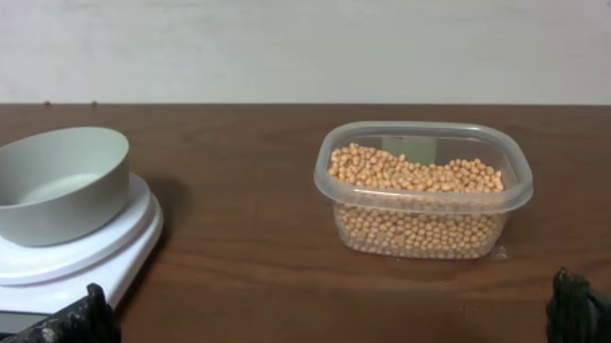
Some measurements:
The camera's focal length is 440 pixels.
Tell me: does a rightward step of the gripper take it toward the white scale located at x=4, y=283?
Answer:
no
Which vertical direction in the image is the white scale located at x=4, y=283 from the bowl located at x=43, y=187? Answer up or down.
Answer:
down
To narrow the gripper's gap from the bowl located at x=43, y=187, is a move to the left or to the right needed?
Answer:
left
